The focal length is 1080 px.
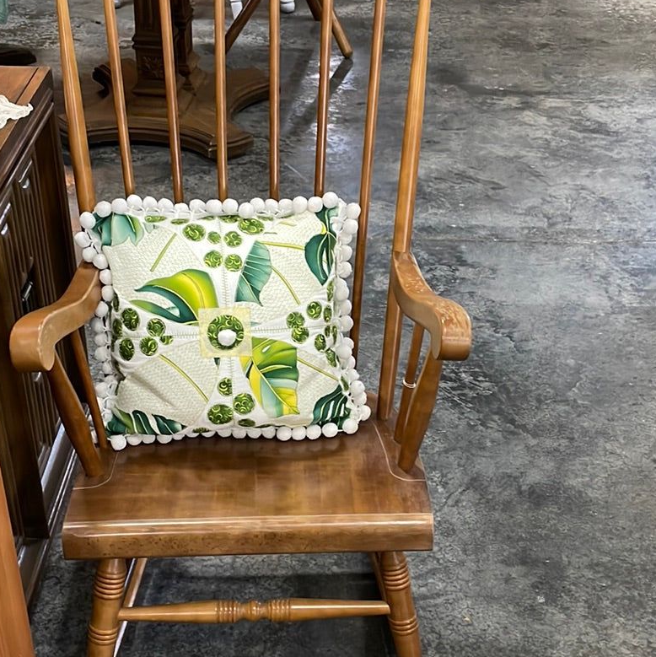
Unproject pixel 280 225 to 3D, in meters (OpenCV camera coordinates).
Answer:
(-0.07, -0.14, 1.50)

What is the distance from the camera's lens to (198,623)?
5.58ft

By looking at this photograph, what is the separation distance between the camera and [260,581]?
1829 mm

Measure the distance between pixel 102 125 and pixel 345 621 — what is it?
6.63 ft

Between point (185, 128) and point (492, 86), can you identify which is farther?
point (492, 86)

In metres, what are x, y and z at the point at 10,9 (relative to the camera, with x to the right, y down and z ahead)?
(-1.32, -1.32, 4.45)

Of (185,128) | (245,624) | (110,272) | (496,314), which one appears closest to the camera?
(110,272)

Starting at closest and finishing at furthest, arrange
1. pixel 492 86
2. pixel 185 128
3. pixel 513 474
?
1. pixel 513 474
2. pixel 185 128
3. pixel 492 86

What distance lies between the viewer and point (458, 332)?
50.5 inches

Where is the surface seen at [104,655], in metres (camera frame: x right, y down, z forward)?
(-0.32, 0.46, 1.53)

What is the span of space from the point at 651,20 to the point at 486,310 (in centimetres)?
250

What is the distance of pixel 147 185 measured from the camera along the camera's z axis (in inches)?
122

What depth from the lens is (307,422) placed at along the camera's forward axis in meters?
1.51

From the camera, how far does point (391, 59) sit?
405 centimetres

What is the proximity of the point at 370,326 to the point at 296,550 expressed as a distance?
1.19 metres

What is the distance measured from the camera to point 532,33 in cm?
440

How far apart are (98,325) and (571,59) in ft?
10.2

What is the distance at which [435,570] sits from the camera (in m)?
1.87

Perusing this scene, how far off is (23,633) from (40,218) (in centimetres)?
71

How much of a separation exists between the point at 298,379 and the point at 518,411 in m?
0.89

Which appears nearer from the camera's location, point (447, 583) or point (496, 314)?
point (447, 583)

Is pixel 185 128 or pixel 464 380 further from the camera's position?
pixel 185 128

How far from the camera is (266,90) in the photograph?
3.62m
